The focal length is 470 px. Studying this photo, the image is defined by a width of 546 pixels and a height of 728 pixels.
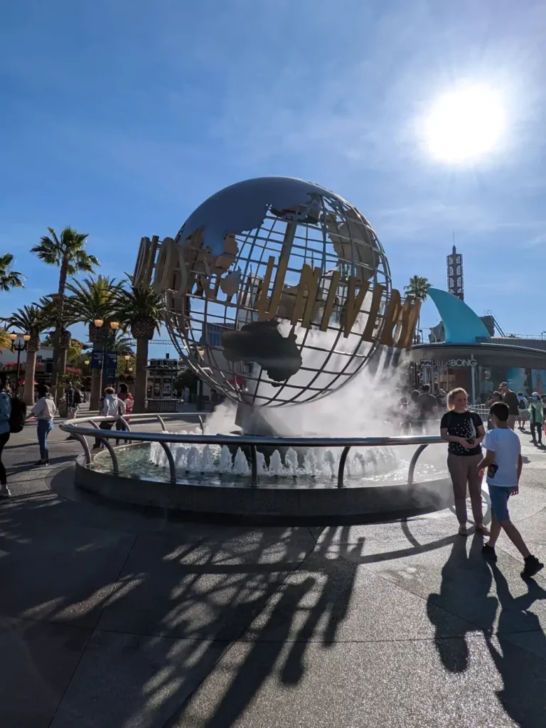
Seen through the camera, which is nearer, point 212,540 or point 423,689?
point 423,689

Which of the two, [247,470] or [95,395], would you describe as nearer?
[247,470]

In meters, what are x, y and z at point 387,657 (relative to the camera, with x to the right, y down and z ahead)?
(0.63, 1.63, 2.62)

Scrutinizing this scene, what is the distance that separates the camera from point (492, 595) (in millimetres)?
3416

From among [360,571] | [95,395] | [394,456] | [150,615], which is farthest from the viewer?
[95,395]

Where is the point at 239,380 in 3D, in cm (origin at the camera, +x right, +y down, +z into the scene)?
(-66, 33, 940)

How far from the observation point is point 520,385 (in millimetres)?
50656

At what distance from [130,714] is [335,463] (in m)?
5.99

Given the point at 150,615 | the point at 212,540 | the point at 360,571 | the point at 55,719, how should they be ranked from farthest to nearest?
the point at 212,540, the point at 360,571, the point at 150,615, the point at 55,719

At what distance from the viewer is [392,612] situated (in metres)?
3.15

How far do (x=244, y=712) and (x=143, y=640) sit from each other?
0.88 m

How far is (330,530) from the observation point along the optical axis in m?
4.96

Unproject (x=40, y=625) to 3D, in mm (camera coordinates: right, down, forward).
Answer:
(-1454, 1636, 2959)

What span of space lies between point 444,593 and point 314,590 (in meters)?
0.94

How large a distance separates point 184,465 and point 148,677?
5.48 meters

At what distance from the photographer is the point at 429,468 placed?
827cm

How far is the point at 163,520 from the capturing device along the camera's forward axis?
17.1 ft

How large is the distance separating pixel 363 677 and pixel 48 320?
3130 centimetres

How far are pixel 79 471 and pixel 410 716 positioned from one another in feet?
19.6

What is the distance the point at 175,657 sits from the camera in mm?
2615

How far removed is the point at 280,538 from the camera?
15.3ft

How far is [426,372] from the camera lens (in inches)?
2034

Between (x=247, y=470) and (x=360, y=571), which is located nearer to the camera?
(x=360, y=571)
